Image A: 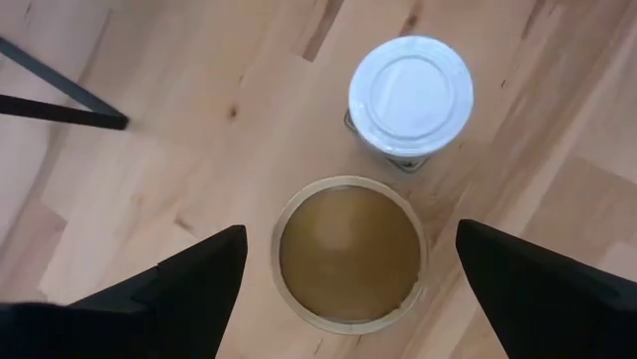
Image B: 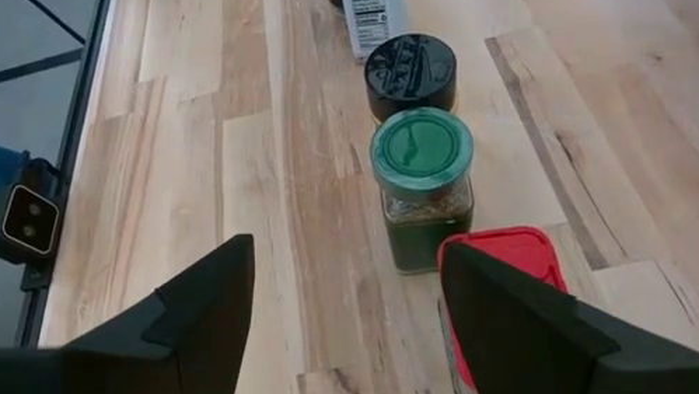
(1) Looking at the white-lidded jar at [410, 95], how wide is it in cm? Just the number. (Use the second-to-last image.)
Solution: 4.6
